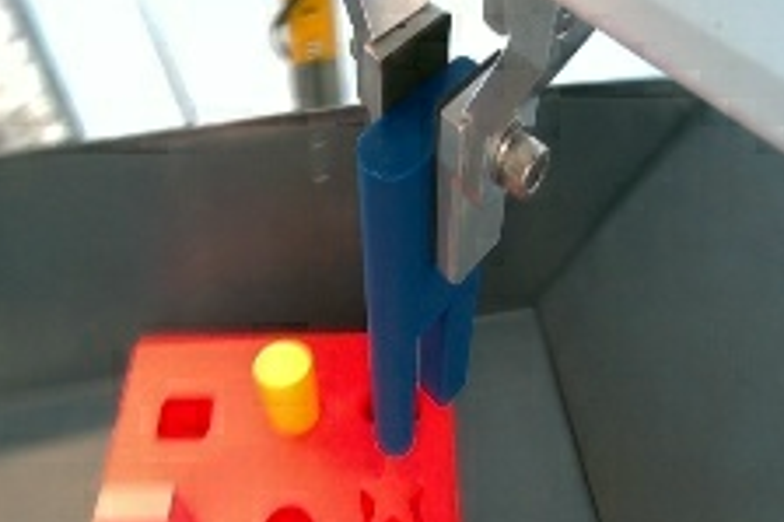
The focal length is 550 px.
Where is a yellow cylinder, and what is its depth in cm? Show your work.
Location: (285, 373)
Edges: (257, 387), (316, 387)
Apparent span = 316 - 257 = 59 px
Actual span ≈ 3.7 cm
Distance = focal length · actual span / apparent span = 550 · 3.7 / 59 = 34.5 cm
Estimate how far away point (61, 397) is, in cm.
43.4
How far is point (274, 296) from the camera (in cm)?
43.3
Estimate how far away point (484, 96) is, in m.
0.11
